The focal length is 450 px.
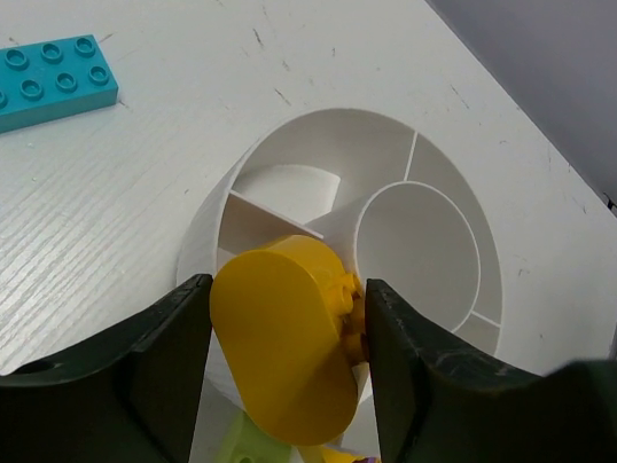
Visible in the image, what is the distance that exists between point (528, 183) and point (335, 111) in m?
0.28

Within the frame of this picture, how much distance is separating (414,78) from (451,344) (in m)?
0.32

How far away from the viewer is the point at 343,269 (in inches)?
6.03

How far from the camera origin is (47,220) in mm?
221

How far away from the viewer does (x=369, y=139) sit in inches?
8.91

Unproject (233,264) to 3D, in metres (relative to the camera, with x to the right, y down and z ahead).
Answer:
(-0.023, 0.010, 0.137)

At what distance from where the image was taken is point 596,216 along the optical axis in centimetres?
44.9

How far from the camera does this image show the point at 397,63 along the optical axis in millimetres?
363

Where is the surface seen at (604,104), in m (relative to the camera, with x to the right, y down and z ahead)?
(0.293, -0.125, 0.443)

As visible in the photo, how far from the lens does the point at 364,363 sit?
5.45 inches

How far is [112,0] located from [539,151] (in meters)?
0.38

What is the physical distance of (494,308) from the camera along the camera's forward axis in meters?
0.23

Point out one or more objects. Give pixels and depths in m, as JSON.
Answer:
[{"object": "orange lego", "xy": [280, 358], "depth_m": 0.135}, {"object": "cyan lego", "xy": [36, 79], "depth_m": 0.211}]

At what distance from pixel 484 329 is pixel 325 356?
127 mm

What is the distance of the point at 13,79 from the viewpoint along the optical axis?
0.21 m

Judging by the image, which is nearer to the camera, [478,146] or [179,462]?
[179,462]

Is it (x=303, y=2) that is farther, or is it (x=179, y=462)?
(x=303, y=2)

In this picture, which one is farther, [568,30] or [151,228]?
[568,30]
